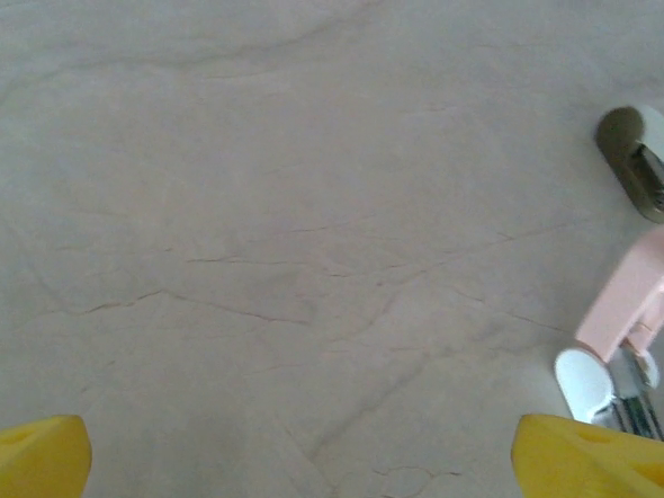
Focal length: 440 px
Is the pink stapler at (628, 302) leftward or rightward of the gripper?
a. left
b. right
b
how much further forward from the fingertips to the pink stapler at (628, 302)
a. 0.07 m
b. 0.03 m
a
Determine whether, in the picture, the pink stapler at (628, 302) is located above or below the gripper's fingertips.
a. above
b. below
a
